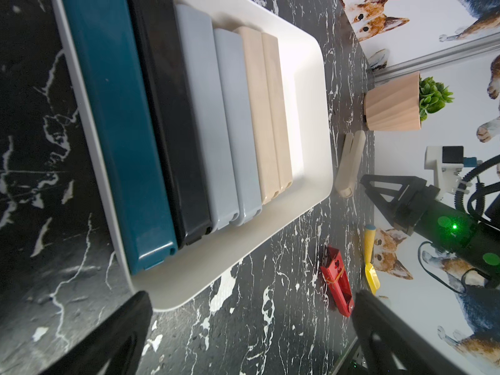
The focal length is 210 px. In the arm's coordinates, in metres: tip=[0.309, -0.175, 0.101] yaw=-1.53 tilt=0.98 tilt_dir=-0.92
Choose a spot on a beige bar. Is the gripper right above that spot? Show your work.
Beige bar: pixel (250, 35)
Where the gripper would land: (173, 266)
Offset right in the image ≈ 0.050 m
Offset up in the image ≈ 0.161 m
Image right, in the arm's axes = (cos(yaw), sin(yaw)) = (cos(-1.53), sin(-1.53)) = (0.041, -0.999)
Image up, in the arm's axes = (-sin(yaw), cos(yaw)) = (0.999, 0.041)
Move = offset right · image right + offset up · image up = 0.050 · (0.041, -0.999) + 0.161 · (0.999, 0.041) = (0.163, -0.043) m
Goal = tip + move = (0.309, -0.175) + (0.163, -0.043) = (0.472, -0.218) m
Distance to move = √(0.163² + (-0.043)²) = 0.169 m
Lined up (within 0.02 m)? 0.169 ≥ 0.02, so no
